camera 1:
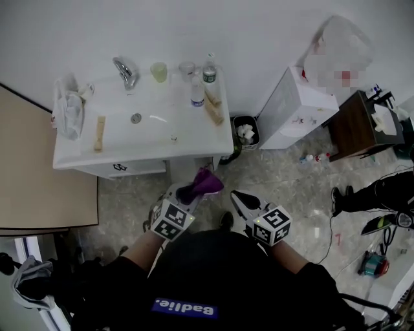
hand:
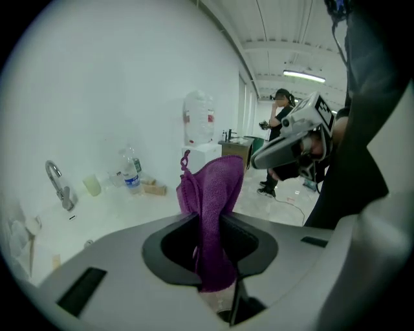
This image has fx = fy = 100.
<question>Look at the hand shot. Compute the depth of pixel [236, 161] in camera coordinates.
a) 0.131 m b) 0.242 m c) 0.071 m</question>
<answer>a) 0.131 m</answer>
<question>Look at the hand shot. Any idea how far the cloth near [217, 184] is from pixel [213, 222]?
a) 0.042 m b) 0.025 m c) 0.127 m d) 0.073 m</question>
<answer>a) 0.042 m</answer>
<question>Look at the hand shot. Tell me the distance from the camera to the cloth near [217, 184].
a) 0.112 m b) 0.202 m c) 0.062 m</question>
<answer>a) 0.112 m</answer>
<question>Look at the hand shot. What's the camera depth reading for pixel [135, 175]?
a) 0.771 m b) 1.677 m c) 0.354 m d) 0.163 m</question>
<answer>c) 0.354 m</answer>
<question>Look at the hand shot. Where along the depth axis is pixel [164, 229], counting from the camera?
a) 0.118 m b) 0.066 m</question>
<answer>b) 0.066 m</answer>
